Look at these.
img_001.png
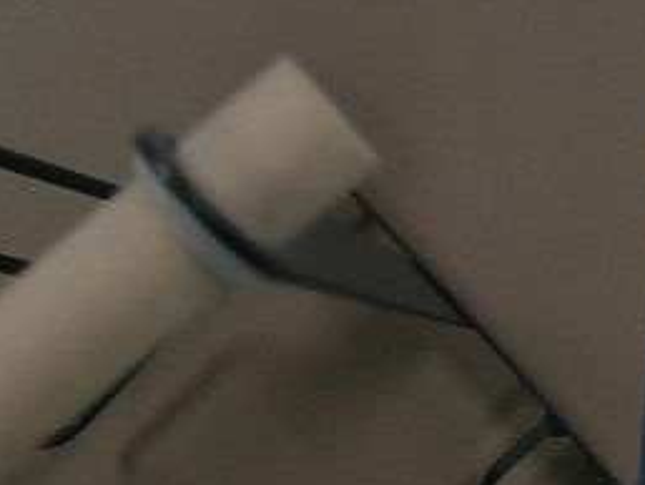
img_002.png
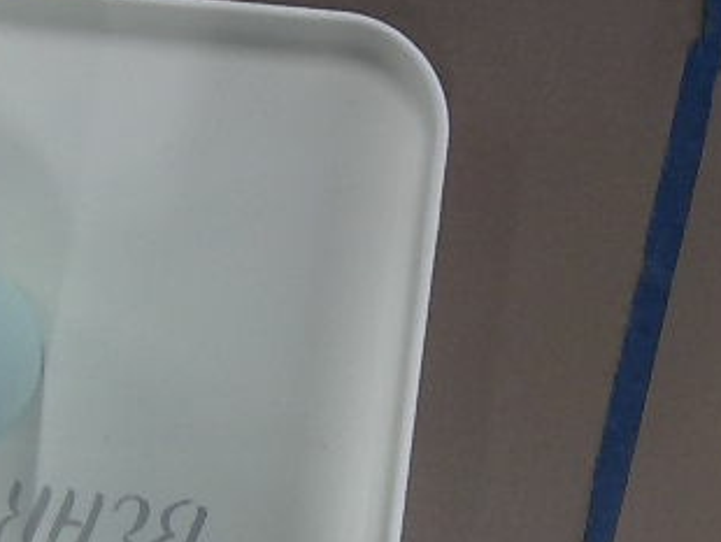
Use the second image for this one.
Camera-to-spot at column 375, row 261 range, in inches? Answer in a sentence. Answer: The spot at column 375, row 261 sits about 12.4 inches away.
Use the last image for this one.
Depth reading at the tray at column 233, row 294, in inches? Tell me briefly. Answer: 12.5 inches.
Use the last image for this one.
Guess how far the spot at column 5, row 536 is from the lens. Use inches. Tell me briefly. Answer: Depth: 12.8 inches.
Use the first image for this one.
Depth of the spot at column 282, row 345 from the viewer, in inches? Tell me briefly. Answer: Close to 11.4 inches.
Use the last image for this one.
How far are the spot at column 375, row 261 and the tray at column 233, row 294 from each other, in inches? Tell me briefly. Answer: Just about 1.7 inches.
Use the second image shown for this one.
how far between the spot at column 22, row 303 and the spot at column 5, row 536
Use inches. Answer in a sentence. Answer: I'd say 2.8 inches.
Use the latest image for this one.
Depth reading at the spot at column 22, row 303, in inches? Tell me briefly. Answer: About 12.6 inches from the camera.
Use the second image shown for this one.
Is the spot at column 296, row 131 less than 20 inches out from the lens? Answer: Yes
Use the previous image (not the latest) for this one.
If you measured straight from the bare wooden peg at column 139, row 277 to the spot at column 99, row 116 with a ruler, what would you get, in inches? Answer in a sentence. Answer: I get 8.0 inches.
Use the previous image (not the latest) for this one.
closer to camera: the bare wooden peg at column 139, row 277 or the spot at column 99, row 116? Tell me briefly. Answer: Looks like the bare wooden peg at column 139, row 277.
